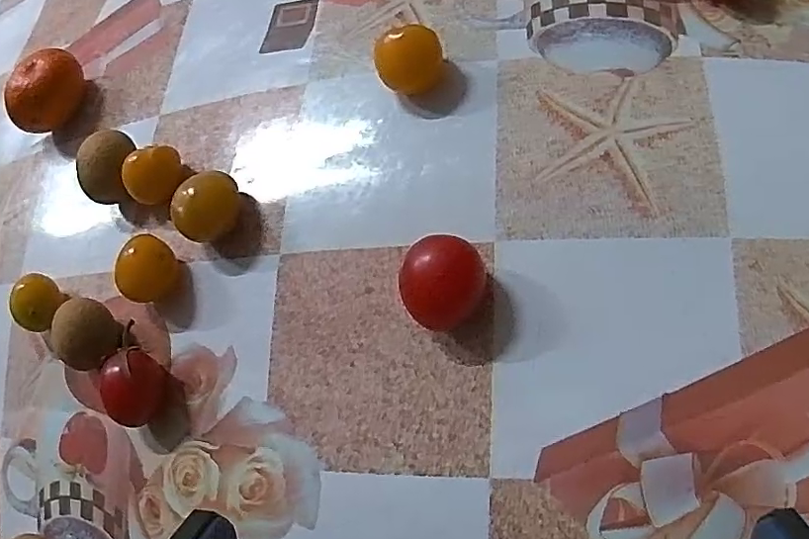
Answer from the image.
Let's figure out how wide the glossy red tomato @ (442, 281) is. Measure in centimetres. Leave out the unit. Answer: 2
